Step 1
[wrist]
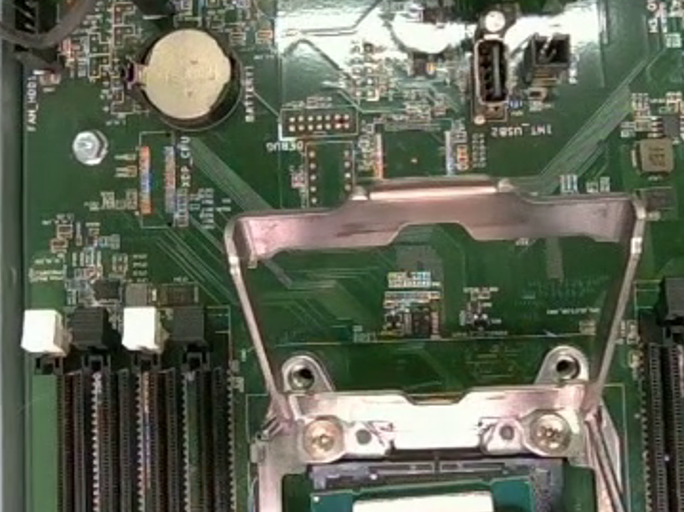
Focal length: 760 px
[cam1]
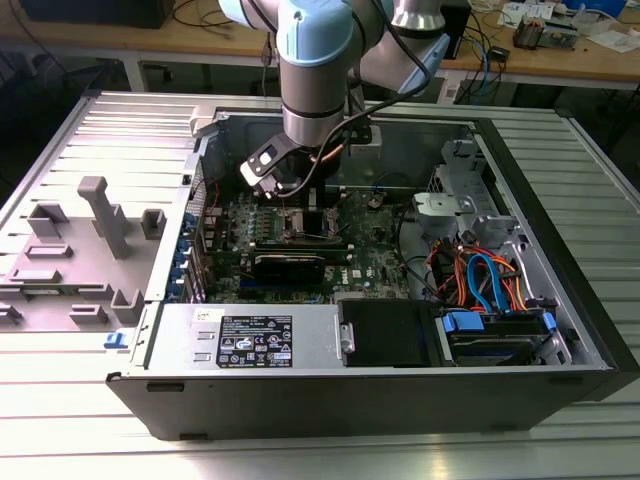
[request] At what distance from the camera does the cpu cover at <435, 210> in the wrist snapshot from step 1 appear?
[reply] 6.3 inches
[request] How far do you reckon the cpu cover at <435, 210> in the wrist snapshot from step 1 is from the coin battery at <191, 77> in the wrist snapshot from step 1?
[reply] 2.4 inches
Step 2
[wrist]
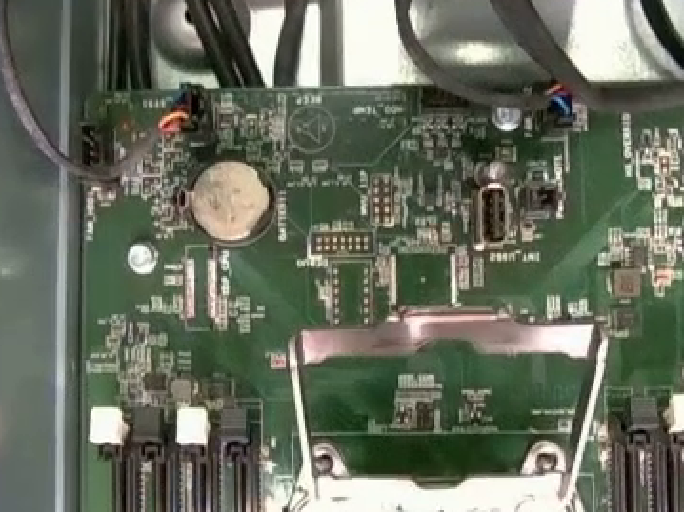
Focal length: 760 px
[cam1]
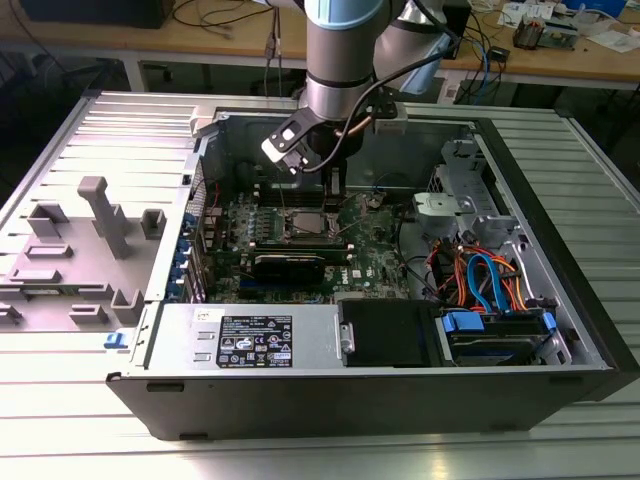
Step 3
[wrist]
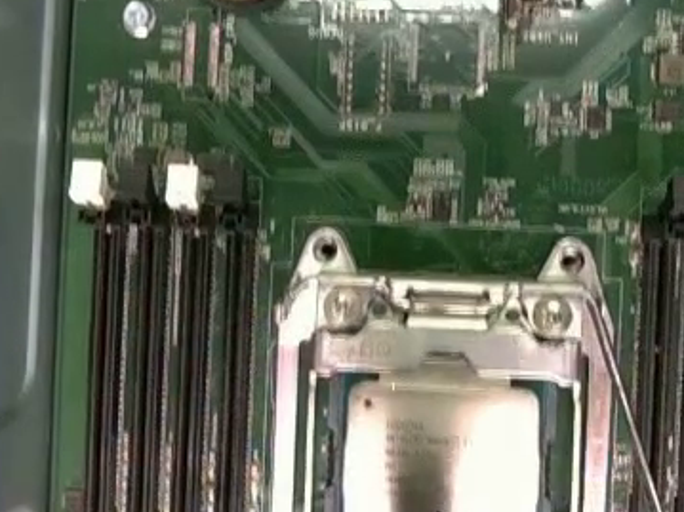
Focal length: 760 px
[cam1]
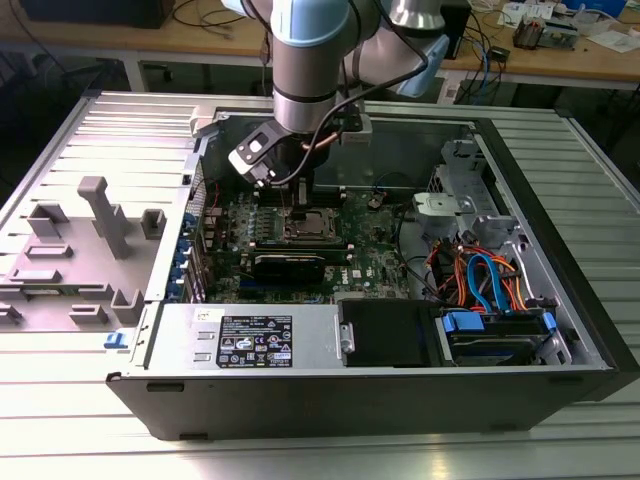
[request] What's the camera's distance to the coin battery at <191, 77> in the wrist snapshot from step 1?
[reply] 6.4 inches
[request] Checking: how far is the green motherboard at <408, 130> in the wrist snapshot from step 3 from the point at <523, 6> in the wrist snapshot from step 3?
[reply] 1.4 inches
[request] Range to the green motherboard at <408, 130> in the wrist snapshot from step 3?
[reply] 6.8 inches
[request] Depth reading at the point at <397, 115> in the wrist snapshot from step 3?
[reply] 6.8 inches
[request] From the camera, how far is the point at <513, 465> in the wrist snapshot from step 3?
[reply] 6.5 inches
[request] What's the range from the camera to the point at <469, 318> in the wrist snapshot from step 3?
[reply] 6.5 inches
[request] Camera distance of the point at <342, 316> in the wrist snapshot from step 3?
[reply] 6.6 inches
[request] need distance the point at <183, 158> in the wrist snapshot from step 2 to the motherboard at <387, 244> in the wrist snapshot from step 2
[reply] 2.3 inches
